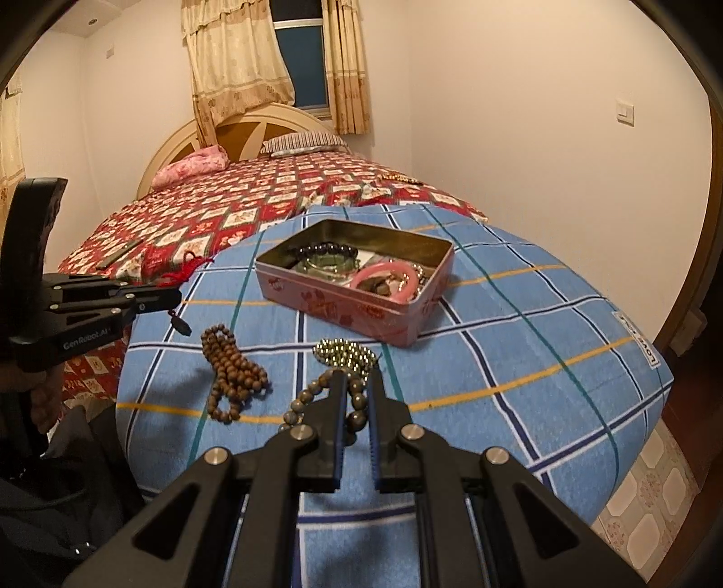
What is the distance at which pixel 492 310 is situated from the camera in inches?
10.65

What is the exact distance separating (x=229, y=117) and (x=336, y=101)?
0.894m

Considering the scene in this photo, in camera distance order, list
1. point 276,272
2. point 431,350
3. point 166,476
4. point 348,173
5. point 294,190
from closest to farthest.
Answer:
point 166,476, point 431,350, point 276,272, point 294,190, point 348,173

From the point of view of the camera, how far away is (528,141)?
101.6 cm

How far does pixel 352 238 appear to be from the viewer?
0.396 metres

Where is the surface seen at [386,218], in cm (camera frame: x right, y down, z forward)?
(6.1, -16.3, 48.0)

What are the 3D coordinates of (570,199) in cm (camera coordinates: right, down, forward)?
(100.0, -50.1, 90.3)

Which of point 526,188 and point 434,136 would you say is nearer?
point 526,188

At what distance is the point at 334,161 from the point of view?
1.305 meters

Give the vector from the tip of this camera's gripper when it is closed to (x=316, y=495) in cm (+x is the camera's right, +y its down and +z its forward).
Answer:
(-2.2, 7.5, 0.8)

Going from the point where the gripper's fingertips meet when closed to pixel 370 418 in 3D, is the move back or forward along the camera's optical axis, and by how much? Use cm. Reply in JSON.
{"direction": "back", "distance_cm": 4.0}

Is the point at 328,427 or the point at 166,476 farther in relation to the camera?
the point at 166,476

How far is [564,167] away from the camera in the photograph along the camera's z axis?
0.871m

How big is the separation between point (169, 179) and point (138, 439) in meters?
1.997

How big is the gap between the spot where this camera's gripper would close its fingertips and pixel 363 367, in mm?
92

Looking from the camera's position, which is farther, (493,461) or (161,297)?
(161,297)

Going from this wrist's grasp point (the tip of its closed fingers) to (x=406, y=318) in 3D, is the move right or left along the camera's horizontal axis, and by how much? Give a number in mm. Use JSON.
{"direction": "right", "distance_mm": 43}

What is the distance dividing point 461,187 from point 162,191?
83.11 inches

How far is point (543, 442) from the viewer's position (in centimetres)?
14.2

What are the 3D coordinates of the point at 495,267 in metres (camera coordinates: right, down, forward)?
(0.191, -0.056, 0.332)

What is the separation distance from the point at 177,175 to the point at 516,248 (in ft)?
6.672

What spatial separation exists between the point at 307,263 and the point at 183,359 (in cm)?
18.4

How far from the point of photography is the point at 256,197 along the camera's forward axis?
72.5 centimetres

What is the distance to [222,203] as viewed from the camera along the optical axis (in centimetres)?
74.5

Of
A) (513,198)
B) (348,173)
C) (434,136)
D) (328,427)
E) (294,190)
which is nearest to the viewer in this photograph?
(328,427)

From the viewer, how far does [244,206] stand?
2.108ft

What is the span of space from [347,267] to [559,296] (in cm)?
27.0
